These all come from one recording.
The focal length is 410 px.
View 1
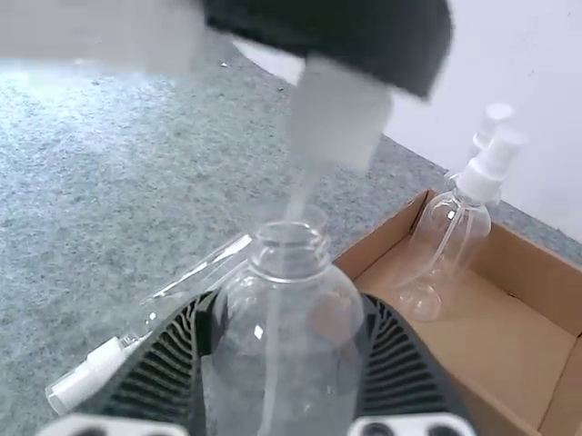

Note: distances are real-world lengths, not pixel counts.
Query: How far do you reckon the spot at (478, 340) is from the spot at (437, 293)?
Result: 42 millimeters
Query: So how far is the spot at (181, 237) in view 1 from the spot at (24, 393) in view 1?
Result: 138 millimeters
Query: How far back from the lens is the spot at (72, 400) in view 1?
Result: 214 millimeters
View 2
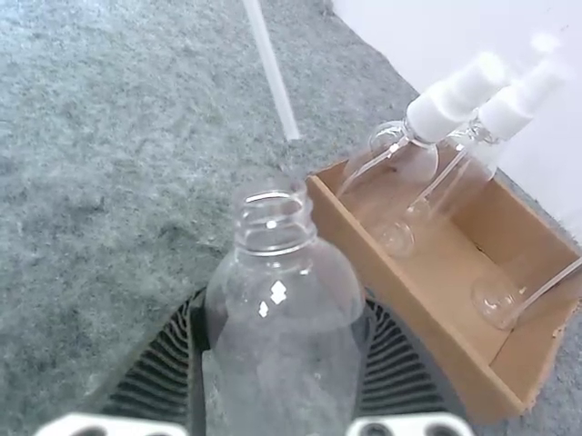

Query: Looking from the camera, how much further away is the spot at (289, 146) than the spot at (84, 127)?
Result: 66 millimeters
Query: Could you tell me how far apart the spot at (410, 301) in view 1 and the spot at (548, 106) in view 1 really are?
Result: 246 millimeters
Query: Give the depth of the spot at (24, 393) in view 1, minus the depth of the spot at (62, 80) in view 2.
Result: -37 millimeters
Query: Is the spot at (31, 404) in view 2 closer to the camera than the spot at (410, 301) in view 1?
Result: yes
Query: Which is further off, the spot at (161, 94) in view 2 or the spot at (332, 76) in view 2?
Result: the spot at (332, 76) in view 2
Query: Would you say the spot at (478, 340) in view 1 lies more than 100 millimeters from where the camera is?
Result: yes
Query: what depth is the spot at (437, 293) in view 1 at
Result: 316 millimeters
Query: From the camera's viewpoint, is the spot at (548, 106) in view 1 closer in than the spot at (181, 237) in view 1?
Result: no
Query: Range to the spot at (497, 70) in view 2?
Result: 168 millimeters
